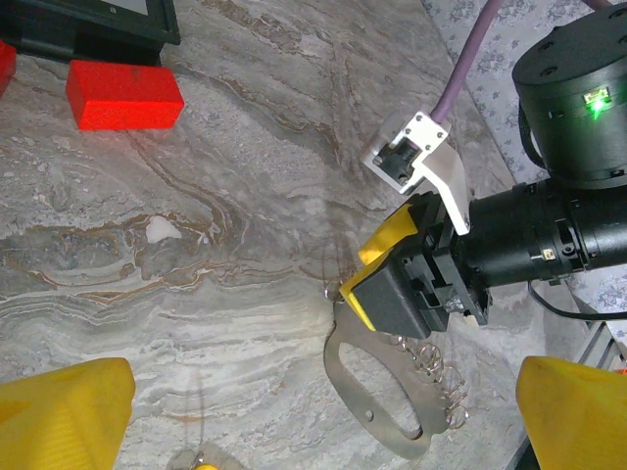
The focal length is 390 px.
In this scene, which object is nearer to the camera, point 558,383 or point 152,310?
point 558,383

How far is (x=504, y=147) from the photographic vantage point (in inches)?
28.04

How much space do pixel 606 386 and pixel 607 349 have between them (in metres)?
0.69

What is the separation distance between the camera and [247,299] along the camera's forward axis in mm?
261

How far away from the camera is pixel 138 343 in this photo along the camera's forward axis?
0.21m

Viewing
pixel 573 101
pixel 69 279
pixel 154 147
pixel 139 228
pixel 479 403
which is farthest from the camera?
pixel 479 403

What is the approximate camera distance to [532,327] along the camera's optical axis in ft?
1.59

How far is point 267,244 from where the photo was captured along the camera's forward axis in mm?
288

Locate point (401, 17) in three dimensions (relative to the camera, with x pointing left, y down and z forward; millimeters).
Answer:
(-130, -343, 599)

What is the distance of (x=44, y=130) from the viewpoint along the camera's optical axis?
0.726 ft

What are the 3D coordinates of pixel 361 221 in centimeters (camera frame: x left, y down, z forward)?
(-4.1, -1.3, 36.1)

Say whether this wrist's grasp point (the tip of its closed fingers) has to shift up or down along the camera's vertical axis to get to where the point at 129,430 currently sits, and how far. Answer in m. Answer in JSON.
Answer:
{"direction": "down", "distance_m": 0.064}

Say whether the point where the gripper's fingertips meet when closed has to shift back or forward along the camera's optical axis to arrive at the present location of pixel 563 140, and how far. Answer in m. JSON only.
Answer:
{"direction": "forward", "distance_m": 0.076}

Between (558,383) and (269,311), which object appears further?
(269,311)

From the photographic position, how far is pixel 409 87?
525 mm

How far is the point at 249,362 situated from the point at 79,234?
12.5 centimetres

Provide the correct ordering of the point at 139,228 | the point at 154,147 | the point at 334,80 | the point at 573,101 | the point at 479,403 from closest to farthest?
the point at 573,101 → the point at 139,228 → the point at 154,147 → the point at 479,403 → the point at 334,80

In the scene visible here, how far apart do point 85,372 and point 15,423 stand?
18 millimetres

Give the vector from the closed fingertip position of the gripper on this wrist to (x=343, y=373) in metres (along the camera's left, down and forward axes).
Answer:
(-0.017, 0.067, 0.192)

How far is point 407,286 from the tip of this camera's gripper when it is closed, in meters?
0.15

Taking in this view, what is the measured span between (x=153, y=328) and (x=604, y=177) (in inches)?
9.48

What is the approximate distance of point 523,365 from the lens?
9.2 centimetres

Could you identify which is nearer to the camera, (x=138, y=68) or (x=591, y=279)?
(x=138, y=68)

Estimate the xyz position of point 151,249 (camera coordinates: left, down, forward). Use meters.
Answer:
(0.102, 0.008, 0.234)

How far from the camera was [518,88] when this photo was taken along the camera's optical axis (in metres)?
0.17

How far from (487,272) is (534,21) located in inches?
24.40

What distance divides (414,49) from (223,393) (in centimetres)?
55.9
